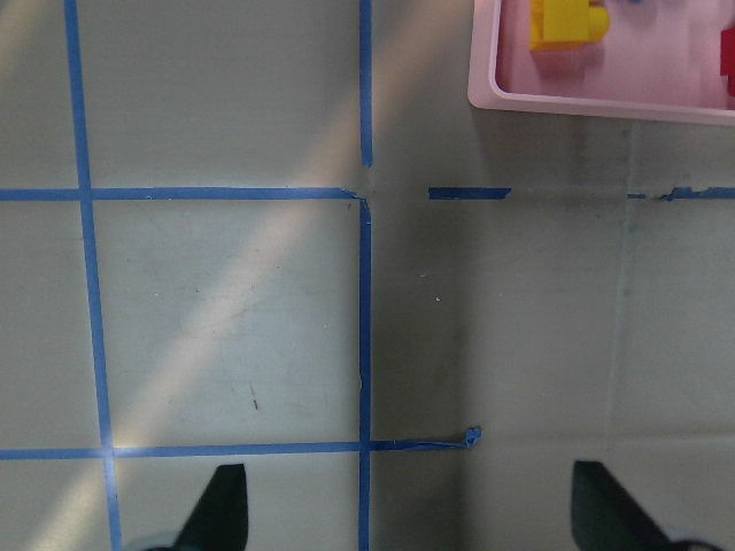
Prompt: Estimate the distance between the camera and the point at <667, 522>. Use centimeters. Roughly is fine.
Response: It's roughly 55 cm from the lens.

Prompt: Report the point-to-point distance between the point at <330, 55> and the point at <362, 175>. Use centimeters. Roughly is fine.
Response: About 10 cm, straight-line.

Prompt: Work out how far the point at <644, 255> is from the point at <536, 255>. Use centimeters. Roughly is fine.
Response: Roughly 10 cm.

